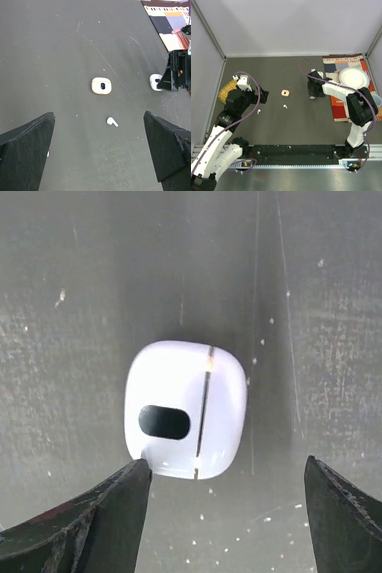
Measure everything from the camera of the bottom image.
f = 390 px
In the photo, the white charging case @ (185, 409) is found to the left of the gripper.
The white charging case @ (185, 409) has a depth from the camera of 0.140 m.
